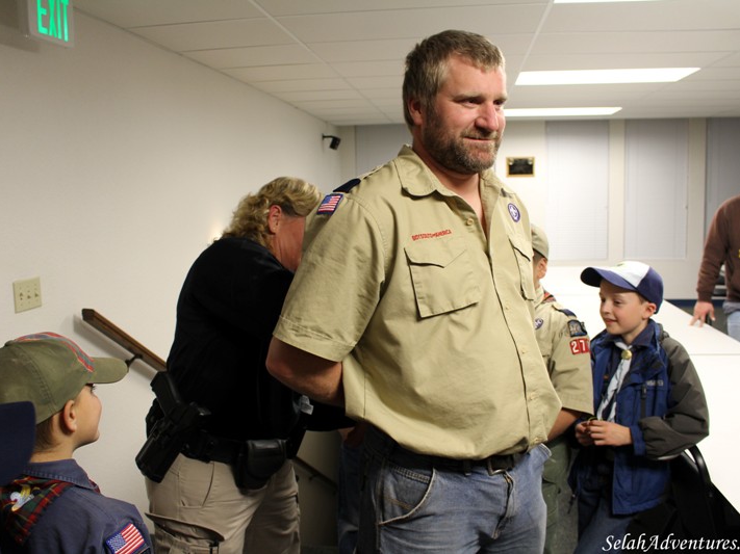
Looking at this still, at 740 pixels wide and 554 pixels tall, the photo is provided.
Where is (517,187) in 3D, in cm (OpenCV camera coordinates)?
(195, -118, 864)

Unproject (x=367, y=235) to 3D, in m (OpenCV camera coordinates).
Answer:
(0.00, -0.07, 1.17)

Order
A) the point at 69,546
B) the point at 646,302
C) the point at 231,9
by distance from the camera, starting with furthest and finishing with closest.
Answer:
the point at 231,9, the point at 646,302, the point at 69,546

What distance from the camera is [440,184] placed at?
49.8 inches

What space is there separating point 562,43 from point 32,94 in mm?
2778

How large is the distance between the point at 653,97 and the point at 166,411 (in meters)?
5.90

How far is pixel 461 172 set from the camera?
4.20 feet

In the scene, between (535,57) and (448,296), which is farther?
(535,57)

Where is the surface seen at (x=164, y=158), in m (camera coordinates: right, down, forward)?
(-1.12, -0.65, 3.56)

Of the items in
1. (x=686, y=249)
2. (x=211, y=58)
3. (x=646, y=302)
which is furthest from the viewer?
(x=686, y=249)

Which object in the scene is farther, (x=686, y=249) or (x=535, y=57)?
(x=686, y=249)

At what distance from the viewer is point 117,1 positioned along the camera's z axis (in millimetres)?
2653

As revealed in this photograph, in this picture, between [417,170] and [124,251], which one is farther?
[124,251]

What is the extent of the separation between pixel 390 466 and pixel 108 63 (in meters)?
2.51

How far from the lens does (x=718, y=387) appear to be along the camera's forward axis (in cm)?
265

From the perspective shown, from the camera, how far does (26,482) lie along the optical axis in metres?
1.18

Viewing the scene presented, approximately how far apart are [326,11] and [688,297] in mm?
7148

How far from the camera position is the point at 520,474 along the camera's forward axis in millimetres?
1277

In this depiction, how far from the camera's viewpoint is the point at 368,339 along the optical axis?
3.98 feet

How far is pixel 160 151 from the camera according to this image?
11.5ft

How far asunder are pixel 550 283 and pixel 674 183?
14.7ft

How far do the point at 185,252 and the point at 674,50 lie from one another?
10.4 feet

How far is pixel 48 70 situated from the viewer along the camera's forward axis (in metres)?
2.52
